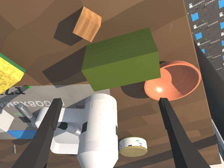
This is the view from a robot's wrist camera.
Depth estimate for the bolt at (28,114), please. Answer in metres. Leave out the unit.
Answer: 0.333
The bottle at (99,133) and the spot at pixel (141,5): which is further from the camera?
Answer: bottle at (99,133)
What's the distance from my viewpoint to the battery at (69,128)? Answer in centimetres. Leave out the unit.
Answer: 37.3
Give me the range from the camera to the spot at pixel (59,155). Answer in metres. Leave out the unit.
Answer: 0.573
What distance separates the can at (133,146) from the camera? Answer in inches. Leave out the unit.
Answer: 16.7
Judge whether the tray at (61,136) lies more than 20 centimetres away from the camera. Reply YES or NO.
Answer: YES
